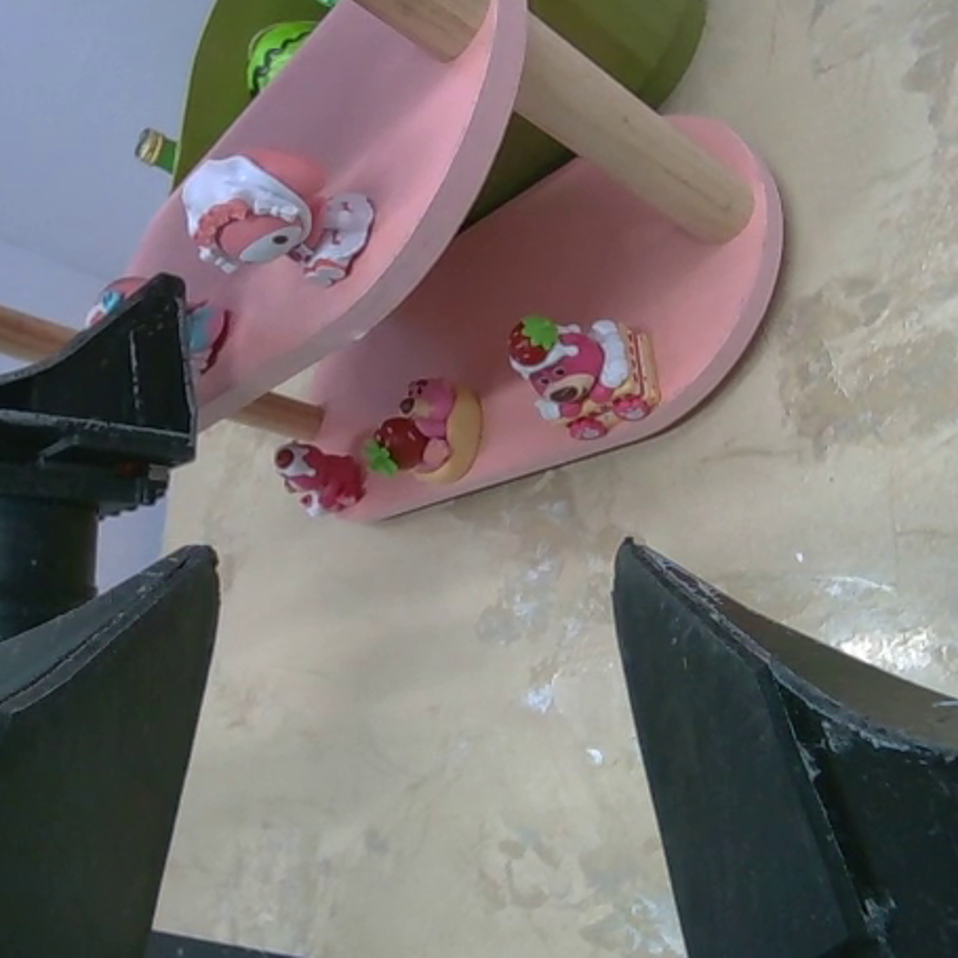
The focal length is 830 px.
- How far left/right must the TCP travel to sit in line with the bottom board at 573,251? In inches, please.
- 3.4 inches to the right.
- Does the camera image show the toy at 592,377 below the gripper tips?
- No.
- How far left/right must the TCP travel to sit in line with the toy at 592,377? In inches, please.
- 3.1 inches to the right.
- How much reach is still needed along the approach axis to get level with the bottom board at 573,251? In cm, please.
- Around 30.5 centimeters.
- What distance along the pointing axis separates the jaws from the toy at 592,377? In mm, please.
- Around 189 millimeters.
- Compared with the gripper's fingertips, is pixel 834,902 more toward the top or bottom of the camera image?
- Bottom.
